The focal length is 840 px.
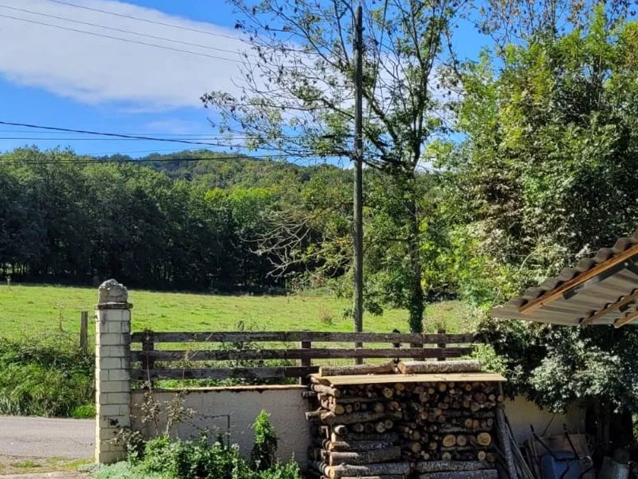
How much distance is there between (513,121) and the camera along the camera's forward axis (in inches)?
520

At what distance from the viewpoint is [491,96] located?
1438 cm

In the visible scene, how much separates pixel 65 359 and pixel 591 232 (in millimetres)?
11828

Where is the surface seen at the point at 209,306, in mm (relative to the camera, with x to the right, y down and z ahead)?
(-4639, 2895, 35738)

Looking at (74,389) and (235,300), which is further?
(235,300)

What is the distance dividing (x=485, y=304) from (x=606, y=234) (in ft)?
6.65

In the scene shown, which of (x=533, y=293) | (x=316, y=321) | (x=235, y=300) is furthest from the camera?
(x=235, y=300)

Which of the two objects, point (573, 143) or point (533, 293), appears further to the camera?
point (573, 143)

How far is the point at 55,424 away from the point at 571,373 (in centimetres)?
942

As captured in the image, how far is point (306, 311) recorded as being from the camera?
3245 cm

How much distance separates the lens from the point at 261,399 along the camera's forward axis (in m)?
11.2

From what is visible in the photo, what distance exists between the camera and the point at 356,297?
17.4 m

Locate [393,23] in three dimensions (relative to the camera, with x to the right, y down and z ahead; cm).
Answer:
(171, -482, 1965)

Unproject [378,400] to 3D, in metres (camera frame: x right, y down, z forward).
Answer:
(0.76, 2.06, 10.53)

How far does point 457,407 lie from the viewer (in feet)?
35.3

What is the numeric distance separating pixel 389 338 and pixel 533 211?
2.82m

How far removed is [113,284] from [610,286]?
23.6ft

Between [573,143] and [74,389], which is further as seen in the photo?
[74,389]

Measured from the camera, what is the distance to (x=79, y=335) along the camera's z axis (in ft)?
63.0

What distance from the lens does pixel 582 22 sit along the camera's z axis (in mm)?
19724

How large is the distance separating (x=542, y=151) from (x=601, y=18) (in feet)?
8.95

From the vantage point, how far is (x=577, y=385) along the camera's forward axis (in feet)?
36.6

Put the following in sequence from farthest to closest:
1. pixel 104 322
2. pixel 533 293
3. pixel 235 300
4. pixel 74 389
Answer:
1. pixel 235 300
2. pixel 74 389
3. pixel 104 322
4. pixel 533 293
